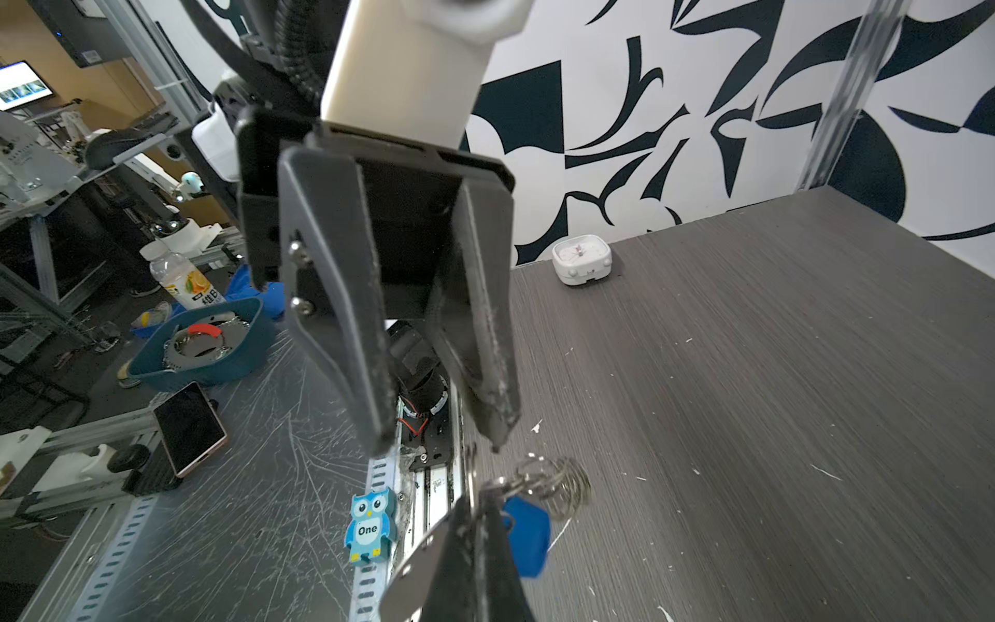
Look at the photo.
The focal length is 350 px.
Q1. Determine whether the small white clock at pixel <582, 255> is narrower than 200 millimeters.
A1. Yep

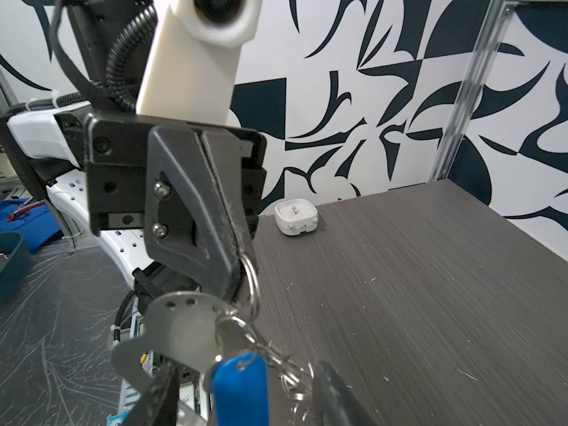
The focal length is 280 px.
Q2. Determine whether the small white rounded square box at pixel <297, 212> is narrower than 60 millimeters.
A2. Nope

